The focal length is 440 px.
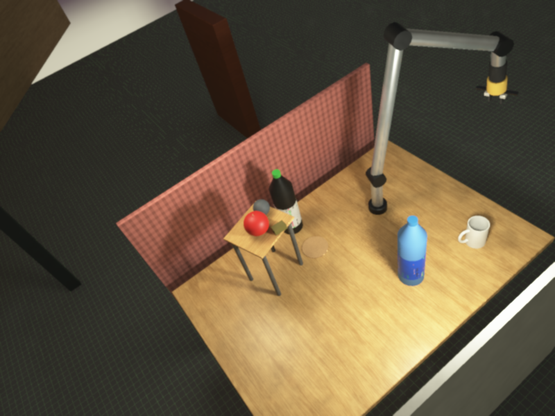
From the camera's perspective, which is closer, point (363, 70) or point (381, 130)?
point (381, 130)

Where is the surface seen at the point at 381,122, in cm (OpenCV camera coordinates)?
(33.7, -27.6, 140.4)

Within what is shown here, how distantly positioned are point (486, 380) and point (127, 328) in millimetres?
1905

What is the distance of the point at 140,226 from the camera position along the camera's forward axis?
5.044 feet

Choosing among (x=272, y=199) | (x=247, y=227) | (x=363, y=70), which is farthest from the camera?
(x=363, y=70)

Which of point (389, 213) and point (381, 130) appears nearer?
point (381, 130)

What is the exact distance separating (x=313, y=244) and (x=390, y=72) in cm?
70.1

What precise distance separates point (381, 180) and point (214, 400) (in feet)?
4.350

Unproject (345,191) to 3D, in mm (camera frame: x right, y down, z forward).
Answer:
(284, -71, 1828)

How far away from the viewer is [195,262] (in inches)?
71.21

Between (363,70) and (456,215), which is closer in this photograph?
(456,215)

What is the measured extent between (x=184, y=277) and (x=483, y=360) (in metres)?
1.193

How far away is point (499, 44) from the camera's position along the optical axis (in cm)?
130.1

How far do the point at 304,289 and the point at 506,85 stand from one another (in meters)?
0.964

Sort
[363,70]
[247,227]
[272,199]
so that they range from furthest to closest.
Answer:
[363,70], [272,199], [247,227]

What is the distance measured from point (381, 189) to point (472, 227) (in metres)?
0.341

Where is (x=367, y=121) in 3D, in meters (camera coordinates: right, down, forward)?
(0.408, -0.392, 1.979)

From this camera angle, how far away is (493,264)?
1.473 meters

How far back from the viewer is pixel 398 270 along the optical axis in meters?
1.478

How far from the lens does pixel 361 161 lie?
1921 millimetres

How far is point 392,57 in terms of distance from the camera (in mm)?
1243

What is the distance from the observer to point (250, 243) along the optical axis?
4.602 ft

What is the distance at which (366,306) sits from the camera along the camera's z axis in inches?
57.94
